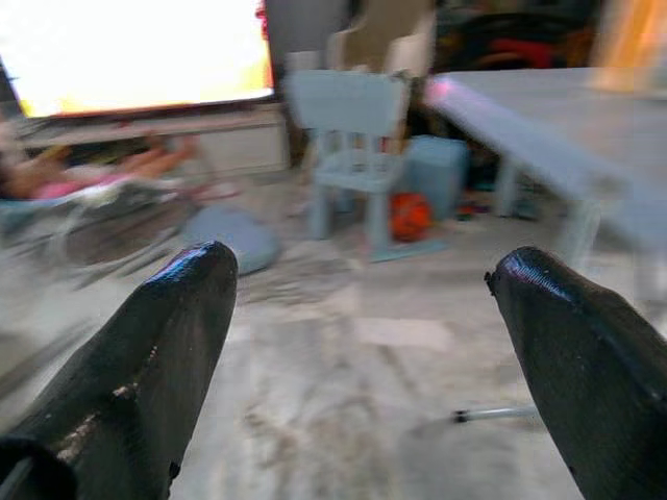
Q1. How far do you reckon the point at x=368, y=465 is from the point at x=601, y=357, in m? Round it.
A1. 0.97

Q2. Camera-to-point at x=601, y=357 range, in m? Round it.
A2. 0.07

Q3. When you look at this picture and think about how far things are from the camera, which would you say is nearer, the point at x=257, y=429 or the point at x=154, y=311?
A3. point at x=154, y=311

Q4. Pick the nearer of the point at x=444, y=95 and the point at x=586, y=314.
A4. point at x=586, y=314

